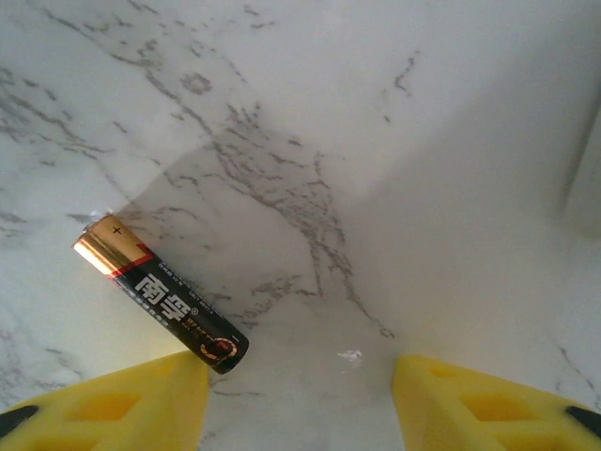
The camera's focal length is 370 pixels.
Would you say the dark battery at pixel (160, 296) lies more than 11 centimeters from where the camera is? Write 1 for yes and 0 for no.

0

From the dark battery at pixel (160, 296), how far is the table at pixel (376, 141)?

Looks like 5.6 centimeters.

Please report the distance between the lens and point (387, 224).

8.2 centimeters or so.

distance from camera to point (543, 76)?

Depth: 7.3 centimeters.

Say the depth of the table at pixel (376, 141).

The camera is 7.7 centimeters from the table at pixel (376, 141).

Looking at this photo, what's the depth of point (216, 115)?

That's 7.6 centimeters.

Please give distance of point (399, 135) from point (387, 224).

Looks like 1.9 centimeters.

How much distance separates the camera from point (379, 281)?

Looks like 8.6 centimeters.

